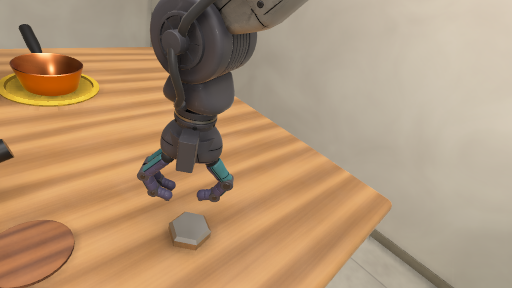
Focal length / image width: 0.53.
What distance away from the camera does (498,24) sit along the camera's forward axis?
1.04 metres

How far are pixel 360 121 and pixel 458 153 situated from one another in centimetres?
45.6

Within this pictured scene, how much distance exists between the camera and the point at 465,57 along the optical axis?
1.13 m

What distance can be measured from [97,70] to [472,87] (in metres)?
1.34

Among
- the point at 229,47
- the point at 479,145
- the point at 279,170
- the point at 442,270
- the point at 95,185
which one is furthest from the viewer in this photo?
the point at 442,270

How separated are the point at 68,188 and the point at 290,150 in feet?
1.22

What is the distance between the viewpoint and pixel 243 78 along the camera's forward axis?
6.591 feet

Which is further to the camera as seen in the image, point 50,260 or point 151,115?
point 151,115

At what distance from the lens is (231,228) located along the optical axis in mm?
363

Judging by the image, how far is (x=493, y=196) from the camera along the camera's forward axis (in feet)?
3.87

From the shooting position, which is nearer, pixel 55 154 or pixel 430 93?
pixel 55 154

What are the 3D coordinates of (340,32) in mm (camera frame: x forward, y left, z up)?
(1447, -439, 579)

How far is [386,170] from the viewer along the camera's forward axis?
4.805 ft

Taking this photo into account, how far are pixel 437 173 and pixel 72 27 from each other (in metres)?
2.72

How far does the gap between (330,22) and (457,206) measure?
3.569 ft

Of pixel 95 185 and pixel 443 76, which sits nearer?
pixel 95 185

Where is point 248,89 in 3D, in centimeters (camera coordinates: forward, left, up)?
(200.3, 5.4, 39.2)

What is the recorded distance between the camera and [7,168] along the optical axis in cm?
35.6

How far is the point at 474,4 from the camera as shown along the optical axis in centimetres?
106.8

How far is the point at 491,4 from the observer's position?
1036mm

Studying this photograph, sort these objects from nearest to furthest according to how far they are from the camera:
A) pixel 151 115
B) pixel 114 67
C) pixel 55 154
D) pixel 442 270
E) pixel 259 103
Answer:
pixel 55 154 → pixel 151 115 → pixel 114 67 → pixel 442 270 → pixel 259 103

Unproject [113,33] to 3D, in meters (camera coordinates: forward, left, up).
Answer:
(2.476, 1.267, 0.983)

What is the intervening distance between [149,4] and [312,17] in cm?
175.2
